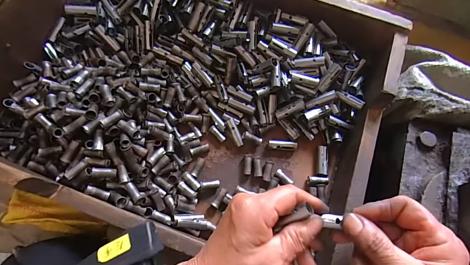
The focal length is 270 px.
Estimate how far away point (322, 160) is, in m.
0.34
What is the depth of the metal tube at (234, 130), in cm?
34.6
